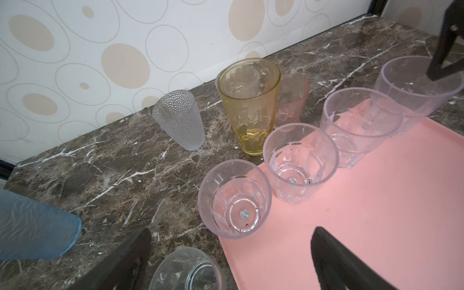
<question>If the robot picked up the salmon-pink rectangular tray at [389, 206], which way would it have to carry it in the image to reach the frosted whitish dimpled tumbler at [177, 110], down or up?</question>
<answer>Up</answer>
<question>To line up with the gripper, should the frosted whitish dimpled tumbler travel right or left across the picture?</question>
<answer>Right</answer>
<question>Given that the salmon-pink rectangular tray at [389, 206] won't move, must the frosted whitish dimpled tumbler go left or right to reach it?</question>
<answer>Right</answer>
